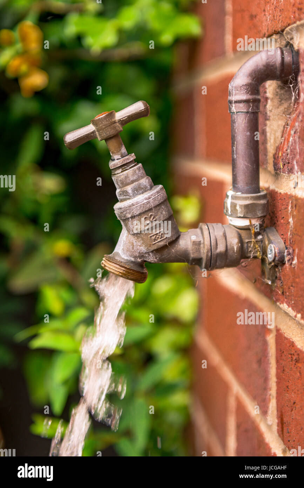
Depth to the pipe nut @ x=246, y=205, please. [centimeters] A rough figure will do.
43

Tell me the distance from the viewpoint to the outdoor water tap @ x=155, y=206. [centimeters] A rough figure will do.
44

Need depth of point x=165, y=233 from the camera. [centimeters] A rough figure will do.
44

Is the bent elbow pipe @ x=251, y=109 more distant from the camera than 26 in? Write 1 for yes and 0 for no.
0

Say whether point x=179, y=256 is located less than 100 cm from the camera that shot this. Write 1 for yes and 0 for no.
1

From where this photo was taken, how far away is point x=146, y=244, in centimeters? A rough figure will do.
44

